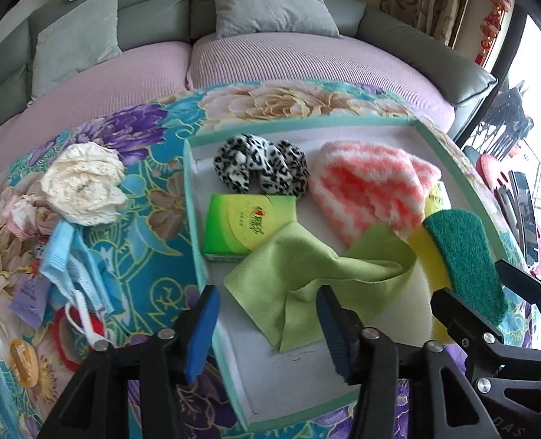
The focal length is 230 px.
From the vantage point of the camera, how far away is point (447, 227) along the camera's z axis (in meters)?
0.126

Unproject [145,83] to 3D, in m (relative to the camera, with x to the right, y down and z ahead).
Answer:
(-0.247, -0.279, 0.348)

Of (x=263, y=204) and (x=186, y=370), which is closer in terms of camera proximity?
(x=186, y=370)

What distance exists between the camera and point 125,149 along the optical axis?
0.738 feet

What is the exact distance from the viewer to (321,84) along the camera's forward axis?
13.25 inches

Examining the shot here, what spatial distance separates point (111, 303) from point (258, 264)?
125 mm

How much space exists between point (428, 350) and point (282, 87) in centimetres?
36.3

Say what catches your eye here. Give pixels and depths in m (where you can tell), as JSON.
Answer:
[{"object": "pink-white fluffy cloth", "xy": [370, 188], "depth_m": 0.164}, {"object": "lime cloth", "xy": [315, 278], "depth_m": 0.138}, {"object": "leopard scrunchie", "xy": [263, 166], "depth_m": 0.166}, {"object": "shallow green-rimmed tray", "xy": [190, 200], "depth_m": 0.161}, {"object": "red hair tie", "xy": [63, 333]}, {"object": "green tissue pack", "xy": [249, 226], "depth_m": 0.154}]

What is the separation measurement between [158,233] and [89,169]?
0.090 metres

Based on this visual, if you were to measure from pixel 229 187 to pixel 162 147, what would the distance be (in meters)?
0.110

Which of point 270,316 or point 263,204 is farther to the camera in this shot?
point 263,204

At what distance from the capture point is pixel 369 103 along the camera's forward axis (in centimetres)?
31.0

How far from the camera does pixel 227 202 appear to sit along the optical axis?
0.163 m

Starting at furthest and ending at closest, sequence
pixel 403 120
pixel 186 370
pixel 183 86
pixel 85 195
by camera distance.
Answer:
pixel 183 86
pixel 403 120
pixel 85 195
pixel 186 370

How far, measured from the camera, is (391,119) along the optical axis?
0.775ft

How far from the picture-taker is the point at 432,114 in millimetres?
497

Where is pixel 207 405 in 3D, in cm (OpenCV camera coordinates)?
(-4.2, 12.6, 11.2)

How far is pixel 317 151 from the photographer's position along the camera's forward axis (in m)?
0.226
